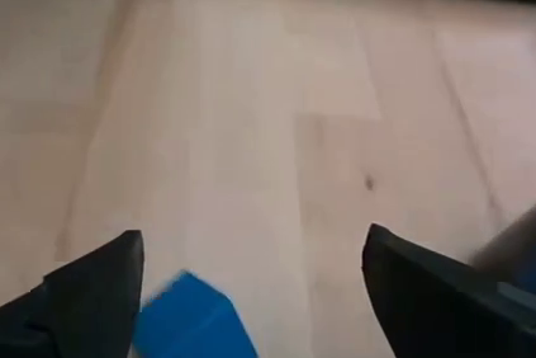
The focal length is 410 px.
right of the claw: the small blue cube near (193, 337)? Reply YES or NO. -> NO
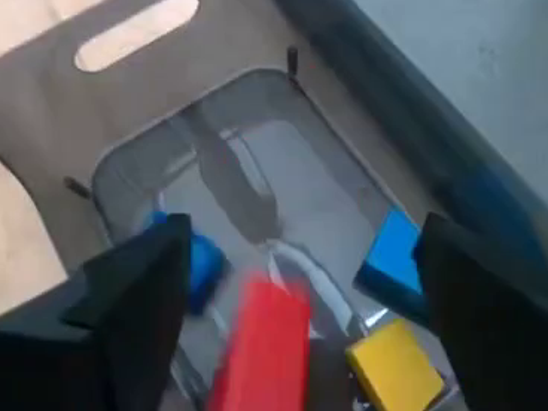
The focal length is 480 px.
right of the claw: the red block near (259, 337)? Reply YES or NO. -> NO
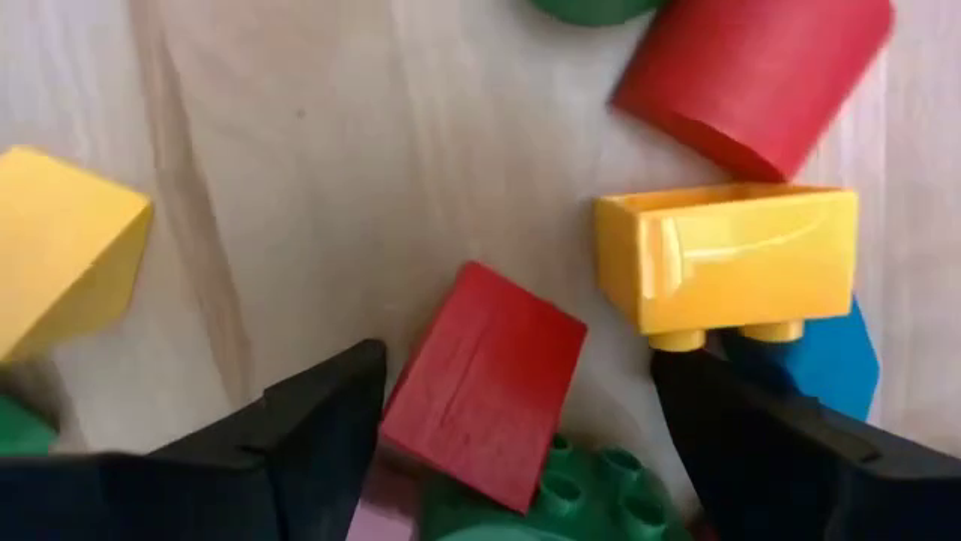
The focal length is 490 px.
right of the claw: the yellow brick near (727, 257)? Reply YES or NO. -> YES
